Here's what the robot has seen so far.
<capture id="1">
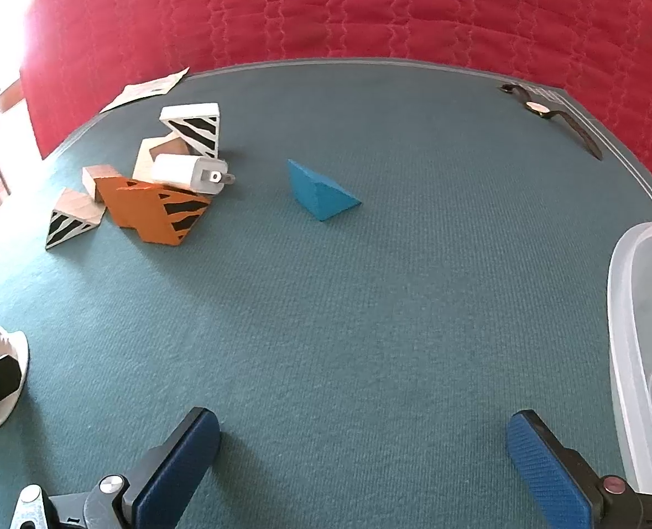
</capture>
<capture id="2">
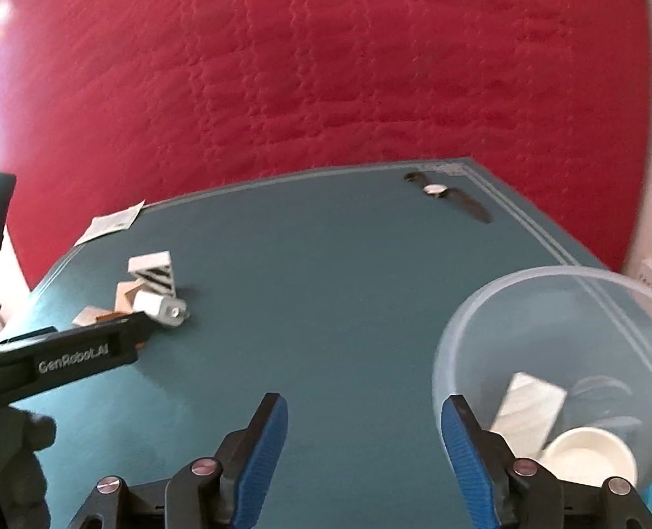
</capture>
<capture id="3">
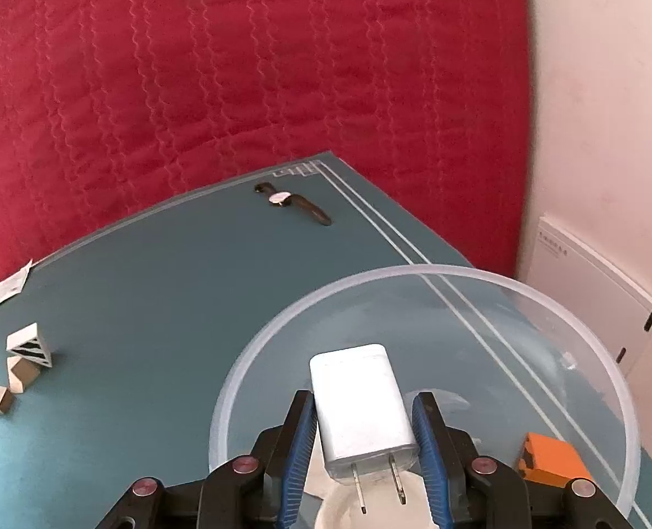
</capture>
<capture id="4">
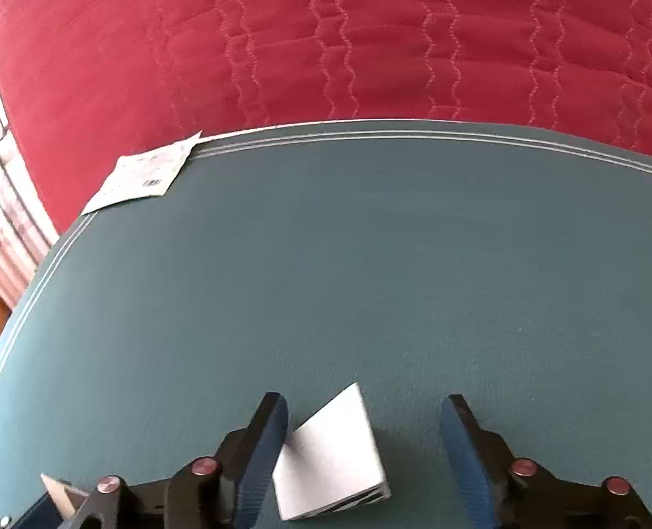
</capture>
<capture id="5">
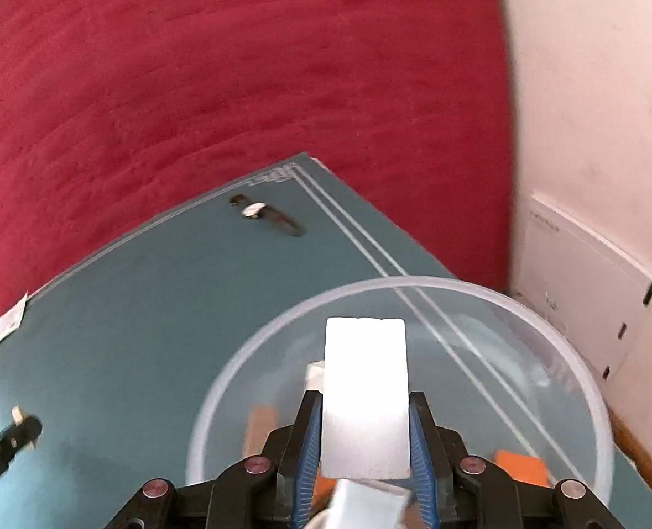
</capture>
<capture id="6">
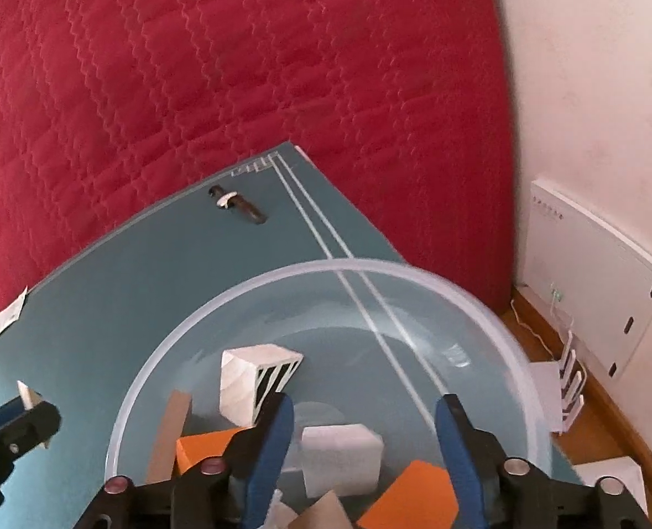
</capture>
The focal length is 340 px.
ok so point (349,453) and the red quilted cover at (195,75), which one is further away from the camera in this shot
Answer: The red quilted cover at (195,75).
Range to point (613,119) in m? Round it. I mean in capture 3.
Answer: 0.46 m.
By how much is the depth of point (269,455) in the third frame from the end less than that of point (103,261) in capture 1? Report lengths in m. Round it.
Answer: 0.09 m.
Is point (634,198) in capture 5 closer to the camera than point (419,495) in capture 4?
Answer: No.
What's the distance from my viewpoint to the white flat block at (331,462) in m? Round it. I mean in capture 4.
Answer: 0.09 m.
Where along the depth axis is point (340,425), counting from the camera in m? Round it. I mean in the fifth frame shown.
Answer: 0.10 m.
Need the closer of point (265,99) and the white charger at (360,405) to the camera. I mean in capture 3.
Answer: The white charger at (360,405).
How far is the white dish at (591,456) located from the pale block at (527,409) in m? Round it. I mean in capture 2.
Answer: 0.04 m.
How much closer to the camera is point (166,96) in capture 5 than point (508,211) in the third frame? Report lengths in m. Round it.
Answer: 0.30 m.
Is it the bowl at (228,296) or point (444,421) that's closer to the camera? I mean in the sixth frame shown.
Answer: Point (444,421).
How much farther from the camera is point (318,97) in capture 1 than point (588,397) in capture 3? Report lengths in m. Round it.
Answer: 0.18 m.
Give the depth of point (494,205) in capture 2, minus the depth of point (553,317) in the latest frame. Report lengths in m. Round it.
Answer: -0.38 m.
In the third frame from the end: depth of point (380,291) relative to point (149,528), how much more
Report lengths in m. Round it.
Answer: 0.11 m.
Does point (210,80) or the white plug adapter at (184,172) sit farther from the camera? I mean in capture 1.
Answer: Point (210,80).
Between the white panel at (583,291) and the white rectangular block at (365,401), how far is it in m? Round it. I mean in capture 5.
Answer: 0.80 m.
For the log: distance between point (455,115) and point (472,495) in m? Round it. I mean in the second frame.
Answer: 0.62 m.
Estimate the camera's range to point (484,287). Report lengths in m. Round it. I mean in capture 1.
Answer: 0.15 m.
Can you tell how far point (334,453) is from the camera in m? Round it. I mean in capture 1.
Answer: 0.10 m.
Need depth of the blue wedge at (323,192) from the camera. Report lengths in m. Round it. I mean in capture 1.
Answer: 0.17 m.
